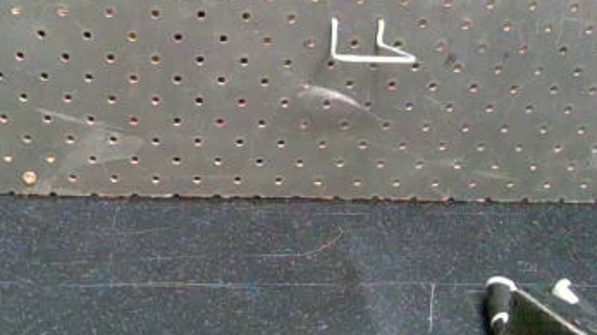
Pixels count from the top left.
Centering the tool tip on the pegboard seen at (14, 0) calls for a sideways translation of 0.130 m left.
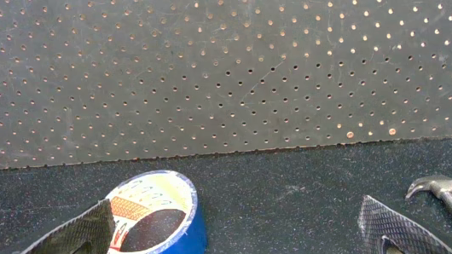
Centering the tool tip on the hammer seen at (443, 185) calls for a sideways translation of 0.194 m right.
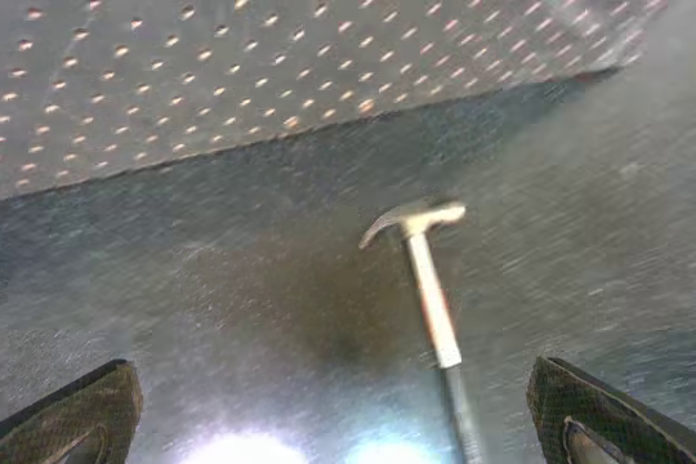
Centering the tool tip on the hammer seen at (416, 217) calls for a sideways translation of 0.047 m right.
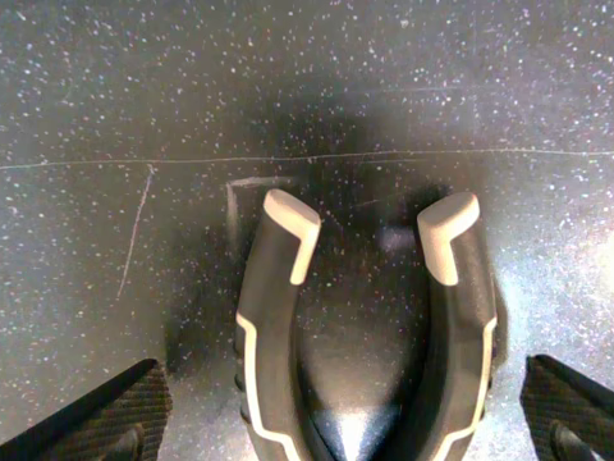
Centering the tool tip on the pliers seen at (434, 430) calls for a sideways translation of 0.022 m right.
